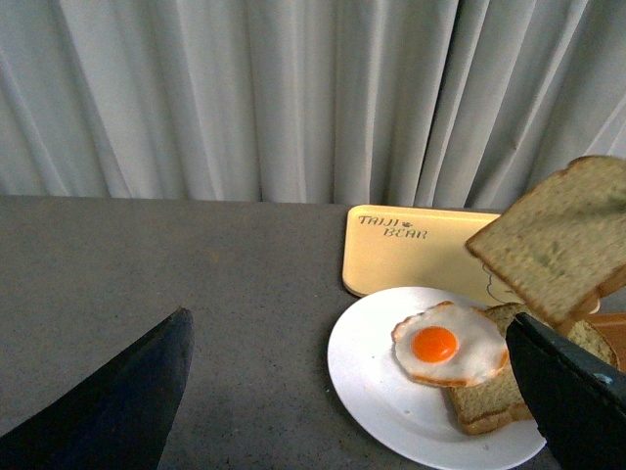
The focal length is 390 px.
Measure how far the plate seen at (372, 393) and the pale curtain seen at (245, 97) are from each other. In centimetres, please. 47.6 centimetres
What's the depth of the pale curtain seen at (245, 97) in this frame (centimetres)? 61.5 centimetres
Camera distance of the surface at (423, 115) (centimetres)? 58.5 centimetres
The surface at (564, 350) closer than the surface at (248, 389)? yes
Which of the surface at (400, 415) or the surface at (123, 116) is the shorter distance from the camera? the surface at (400, 415)
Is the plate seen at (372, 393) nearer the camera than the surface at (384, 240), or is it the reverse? the plate seen at (372, 393)
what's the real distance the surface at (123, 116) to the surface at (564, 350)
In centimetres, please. 67.7 centimetres
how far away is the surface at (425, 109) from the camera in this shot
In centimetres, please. 57.9 centimetres
